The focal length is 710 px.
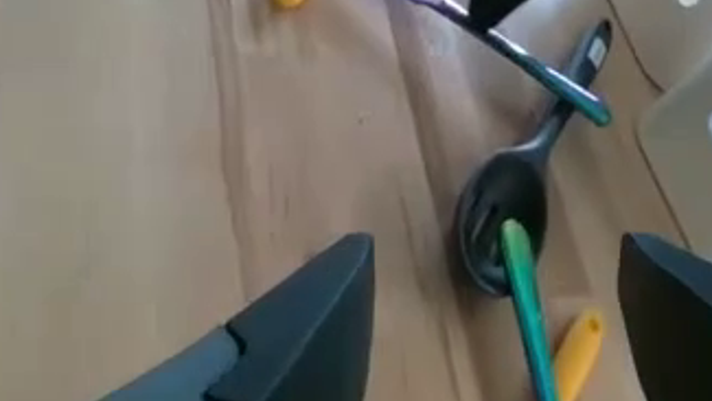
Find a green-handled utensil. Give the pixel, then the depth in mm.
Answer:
(542, 345), 301 mm

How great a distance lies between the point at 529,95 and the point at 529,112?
14 millimetres

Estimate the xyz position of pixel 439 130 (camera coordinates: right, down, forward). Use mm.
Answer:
(42, -35, 352)

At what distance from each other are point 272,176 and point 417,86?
0.104 meters

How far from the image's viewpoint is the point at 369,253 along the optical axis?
10.0 cm

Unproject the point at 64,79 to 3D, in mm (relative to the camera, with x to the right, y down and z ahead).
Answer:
(-105, -44, 267)

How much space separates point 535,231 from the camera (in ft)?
1.094

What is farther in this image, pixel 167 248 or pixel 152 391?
pixel 167 248

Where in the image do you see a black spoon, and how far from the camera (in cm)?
(504,202), 32.6 cm

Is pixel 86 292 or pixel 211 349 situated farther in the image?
pixel 86 292

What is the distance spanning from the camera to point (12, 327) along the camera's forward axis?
22.5 centimetres

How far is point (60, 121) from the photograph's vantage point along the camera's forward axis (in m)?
0.260

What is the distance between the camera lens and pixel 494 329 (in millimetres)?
314

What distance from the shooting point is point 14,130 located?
25.1cm

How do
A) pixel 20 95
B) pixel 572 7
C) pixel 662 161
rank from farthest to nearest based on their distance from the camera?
pixel 572 7 > pixel 662 161 > pixel 20 95

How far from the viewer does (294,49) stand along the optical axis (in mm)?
329

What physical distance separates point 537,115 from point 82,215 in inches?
9.86

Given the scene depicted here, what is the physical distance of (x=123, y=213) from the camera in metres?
0.257

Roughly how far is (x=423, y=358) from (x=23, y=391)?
0.141 metres
